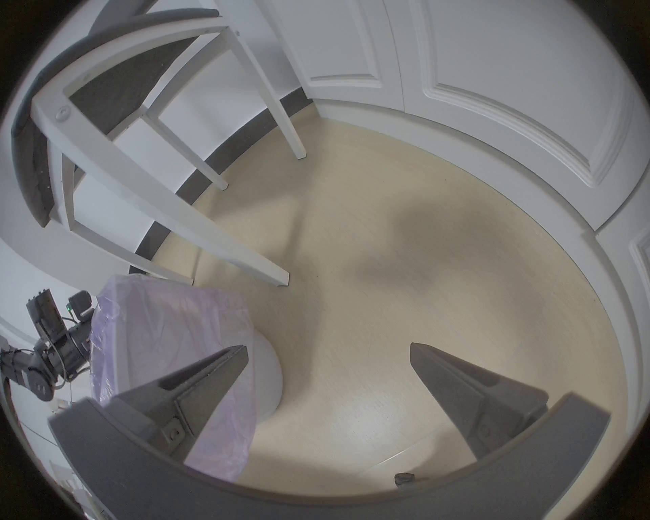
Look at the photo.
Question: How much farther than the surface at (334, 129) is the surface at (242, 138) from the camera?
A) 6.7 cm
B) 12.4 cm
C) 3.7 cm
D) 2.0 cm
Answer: B) 12.4 cm

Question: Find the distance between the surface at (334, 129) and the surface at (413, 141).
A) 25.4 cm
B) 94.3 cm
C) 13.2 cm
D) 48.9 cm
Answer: A) 25.4 cm

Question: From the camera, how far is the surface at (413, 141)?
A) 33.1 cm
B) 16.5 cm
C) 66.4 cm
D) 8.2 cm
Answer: A) 33.1 cm

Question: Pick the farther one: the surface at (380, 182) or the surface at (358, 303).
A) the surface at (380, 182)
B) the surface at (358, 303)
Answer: A) the surface at (380, 182)

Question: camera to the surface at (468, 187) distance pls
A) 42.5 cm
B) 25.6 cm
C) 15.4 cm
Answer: B) 25.6 cm

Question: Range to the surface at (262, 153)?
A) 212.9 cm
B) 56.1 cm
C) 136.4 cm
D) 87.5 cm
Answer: B) 56.1 cm

